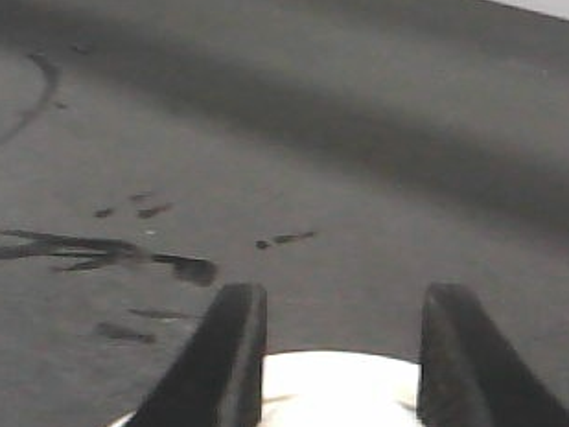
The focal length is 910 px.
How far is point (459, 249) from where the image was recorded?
518mm

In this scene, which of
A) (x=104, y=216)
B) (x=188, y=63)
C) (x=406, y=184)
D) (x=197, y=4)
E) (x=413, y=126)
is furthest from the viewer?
(x=197, y=4)

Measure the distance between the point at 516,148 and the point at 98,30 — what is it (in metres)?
0.362

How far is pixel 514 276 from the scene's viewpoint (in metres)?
0.499

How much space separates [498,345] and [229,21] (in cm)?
73.7

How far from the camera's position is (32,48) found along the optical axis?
719mm

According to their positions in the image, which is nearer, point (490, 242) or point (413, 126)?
point (490, 242)

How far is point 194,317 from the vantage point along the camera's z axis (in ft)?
1.479

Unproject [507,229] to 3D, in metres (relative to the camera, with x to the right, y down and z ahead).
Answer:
(0.133, 0.010, 0.541)

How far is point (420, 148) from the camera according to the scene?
24.56 inches

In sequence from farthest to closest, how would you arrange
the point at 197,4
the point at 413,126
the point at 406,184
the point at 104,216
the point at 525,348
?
the point at 197,4
the point at 413,126
the point at 406,184
the point at 104,216
the point at 525,348

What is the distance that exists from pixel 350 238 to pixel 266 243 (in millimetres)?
49

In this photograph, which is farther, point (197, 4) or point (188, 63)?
point (197, 4)

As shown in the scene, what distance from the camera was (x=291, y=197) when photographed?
554 mm

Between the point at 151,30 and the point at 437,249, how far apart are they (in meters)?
0.371

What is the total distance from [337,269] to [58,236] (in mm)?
151

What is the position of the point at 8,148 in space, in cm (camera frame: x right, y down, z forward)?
(-17.3, -4.2, 58.2)

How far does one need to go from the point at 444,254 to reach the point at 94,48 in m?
0.360

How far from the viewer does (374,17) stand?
851mm

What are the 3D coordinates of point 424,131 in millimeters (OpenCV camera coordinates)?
(100, -59, 647)

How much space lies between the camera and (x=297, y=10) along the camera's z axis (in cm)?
84.9

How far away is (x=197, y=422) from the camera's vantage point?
8.8 cm

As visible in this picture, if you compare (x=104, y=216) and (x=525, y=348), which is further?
(x=104, y=216)
